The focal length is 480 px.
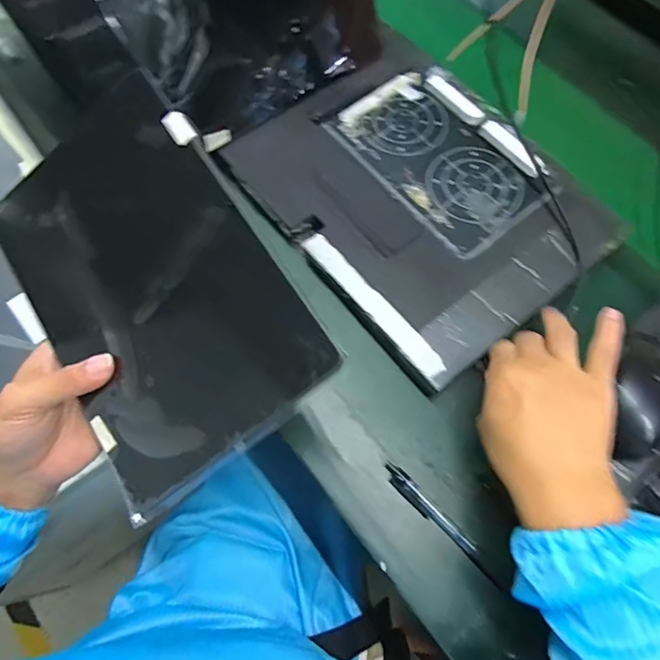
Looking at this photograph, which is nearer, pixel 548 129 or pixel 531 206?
pixel 531 206

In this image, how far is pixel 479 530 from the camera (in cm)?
38.6

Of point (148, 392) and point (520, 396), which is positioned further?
point (520, 396)

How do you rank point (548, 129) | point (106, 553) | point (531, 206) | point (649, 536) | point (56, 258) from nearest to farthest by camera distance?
point (649, 536) → point (56, 258) → point (531, 206) → point (548, 129) → point (106, 553)

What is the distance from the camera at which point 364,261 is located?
0.448m

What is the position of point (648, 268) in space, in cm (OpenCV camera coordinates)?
(29.3, -5.6, 44.4)

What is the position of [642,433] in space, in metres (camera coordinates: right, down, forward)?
(0.246, 0.081, 0.381)

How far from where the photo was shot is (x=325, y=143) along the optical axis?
488 millimetres

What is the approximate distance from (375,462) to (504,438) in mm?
120

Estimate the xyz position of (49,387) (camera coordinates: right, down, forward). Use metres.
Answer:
(-0.180, 0.037, 0.304)

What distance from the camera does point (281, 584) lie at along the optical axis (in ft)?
1.639

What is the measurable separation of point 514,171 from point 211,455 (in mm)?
391

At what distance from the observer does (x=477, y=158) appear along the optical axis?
1.580ft

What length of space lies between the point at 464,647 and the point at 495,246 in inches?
13.06

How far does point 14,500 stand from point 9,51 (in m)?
0.560

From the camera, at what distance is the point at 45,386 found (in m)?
0.304

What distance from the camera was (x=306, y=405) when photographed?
406 mm

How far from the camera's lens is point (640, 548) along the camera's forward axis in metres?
0.265

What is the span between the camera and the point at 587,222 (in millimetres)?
460

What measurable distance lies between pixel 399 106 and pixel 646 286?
30.0cm

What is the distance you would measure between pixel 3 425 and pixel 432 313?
0.334 metres

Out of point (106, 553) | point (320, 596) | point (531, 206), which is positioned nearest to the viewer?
point (531, 206)

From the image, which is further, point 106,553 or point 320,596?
point 106,553
